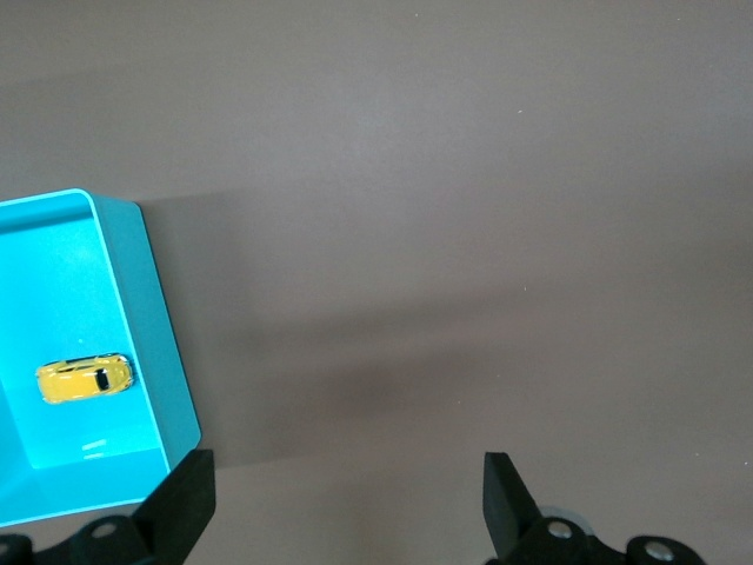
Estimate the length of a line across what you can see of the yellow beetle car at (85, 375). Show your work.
Physical size ≈ 4.7 cm
Edge pixels: (82, 358), (89, 398)
Apparent size = √((89 - 82)² + (398 - 358)²) = 41 px
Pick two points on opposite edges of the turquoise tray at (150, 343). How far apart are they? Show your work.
Physical size ≈ 32.1 cm
Edge pixels: (100, 197), (100, 507)
Apparent size = 507 - 197 = 310 px
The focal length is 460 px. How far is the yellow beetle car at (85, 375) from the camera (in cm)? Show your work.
Depth = focal length × physical size / apparent size = 460 × 4.7 / 41 = 52.7 cm
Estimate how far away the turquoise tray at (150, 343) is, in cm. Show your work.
Depth = focal length × physical size / apparent size = 460 × 32.1 / 310 = 47.6 cm
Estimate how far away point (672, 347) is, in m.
0.553
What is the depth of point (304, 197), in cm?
51.4
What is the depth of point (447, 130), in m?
0.503
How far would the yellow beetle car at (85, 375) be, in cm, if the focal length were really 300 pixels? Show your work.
Depth = focal length × physical size / apparent size = 300 × 4.7 / 41 = 34.4 cm
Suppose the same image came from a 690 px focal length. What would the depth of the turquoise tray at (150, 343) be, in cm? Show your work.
Depth = focal length × physical size / apparent size = 690 × 32.1 / 310 = 71.4 cm
